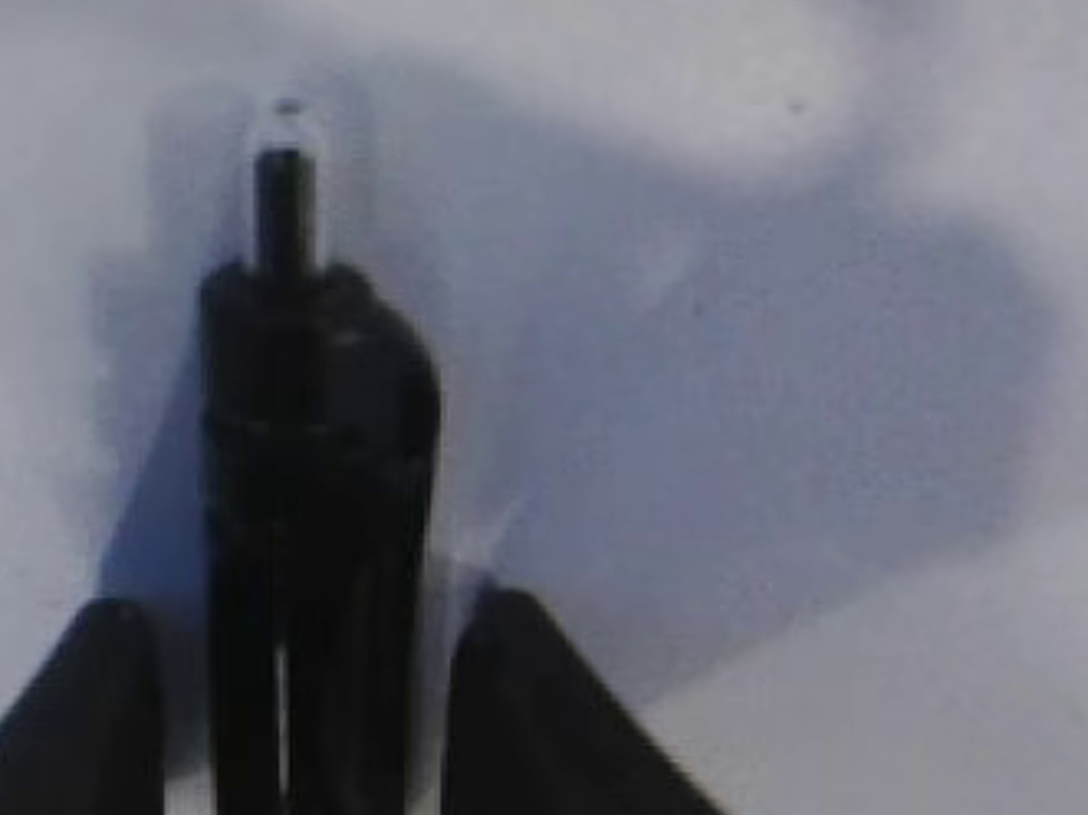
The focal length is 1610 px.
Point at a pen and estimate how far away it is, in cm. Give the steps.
Pixel: (317, 376)
Edge pixels: (208, 629), (412, 629)
Size in the image = 412 - 208 = 204 px
Physical size: about 1.4 cm
Depth = focal length * physical size / size in the image = 1610 * 1.4 / 204 = 11.0 cm
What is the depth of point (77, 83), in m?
0.10
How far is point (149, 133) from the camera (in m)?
0.10
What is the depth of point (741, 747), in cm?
12.3
